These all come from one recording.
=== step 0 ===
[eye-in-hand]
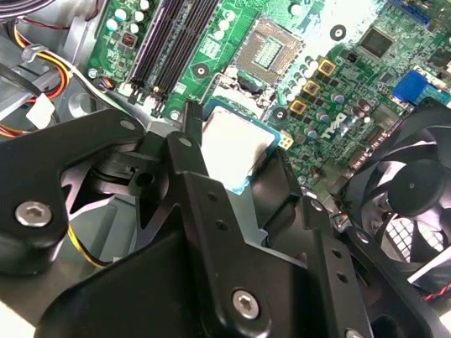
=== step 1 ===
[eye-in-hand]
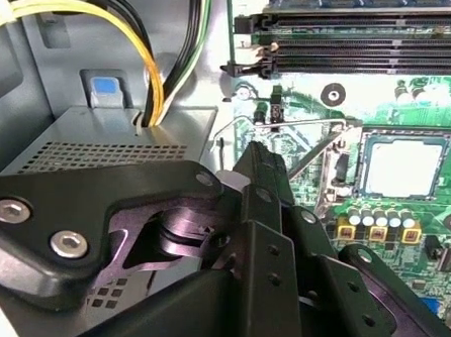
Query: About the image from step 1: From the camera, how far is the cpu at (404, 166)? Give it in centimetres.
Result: 20.3cm
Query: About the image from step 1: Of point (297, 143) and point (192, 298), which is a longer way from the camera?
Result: point (297, 143)
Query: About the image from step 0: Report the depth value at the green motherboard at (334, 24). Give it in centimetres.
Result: 24.6cm
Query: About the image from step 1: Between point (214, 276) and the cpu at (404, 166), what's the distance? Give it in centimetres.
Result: 15.3cm
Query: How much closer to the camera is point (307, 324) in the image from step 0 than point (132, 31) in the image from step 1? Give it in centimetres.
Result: 7.6cm
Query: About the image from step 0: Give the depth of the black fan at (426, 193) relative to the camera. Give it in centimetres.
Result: 19.4cm
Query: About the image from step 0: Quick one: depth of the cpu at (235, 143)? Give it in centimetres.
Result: 14.9cm
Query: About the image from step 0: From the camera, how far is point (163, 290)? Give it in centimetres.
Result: 6.5cm
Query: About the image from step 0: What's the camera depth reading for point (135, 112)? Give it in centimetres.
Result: 28.3cm
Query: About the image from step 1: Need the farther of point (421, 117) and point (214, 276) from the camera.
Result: point (421, 117)
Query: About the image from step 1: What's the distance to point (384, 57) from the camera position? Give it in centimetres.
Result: 17.8cm
